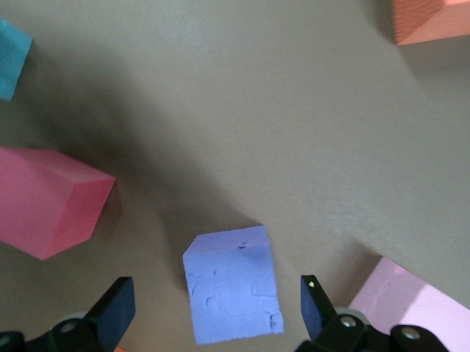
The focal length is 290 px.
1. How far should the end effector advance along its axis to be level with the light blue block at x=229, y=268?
0.020 meters
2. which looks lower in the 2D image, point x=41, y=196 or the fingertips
the fingertips
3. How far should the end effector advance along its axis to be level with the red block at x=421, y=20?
0.057 meters
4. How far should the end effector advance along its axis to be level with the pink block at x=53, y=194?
0.027 meters
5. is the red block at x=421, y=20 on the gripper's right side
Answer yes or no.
yes
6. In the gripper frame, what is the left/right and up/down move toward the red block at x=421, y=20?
right 0.145 meters, then up 0.167 meters
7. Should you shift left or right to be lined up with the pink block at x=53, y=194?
left
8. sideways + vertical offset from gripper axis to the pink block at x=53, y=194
left 0.109 meters, then up 0.045 meters
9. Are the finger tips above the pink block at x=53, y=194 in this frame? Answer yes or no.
no
